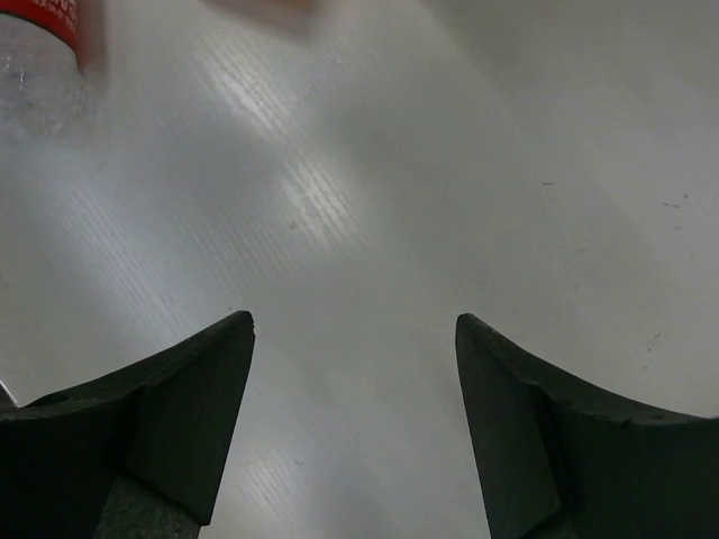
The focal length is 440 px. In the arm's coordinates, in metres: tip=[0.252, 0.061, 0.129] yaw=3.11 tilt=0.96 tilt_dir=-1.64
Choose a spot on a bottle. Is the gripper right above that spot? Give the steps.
Bottle: pixel (41, 81)
Going straight down, the gripper lands at: (352, 315)
Gap right in the picture ≈ -0.186 m
Gap up in the picture ≈ 0.139 m
Picture right, in the arm's axes = (cos(yaw), sin(yaw)) = (cos(3.11), sin(3.11)) = (-1.000, 0.032)
Picture up, in the arm's axes = (-sin(yaw), cos(yaw)) = (-0.032, -1.000)
Move = gap right * picture right + gap up * picture up = -0.186 * (-1.000, 0.032) + 0.139 * (-0.032, -1.000) = (0.182, -0.145) m
New position = tip + move = (0.252, 0.061) + (0.182, -0.145) = (0.434, -0.084) m
Distance to move = sqrt(0.182^2 + (-0.145)^2) = 0.233 m
Lined up (within 0.02 m)? 0.233 >= 0.02, so no
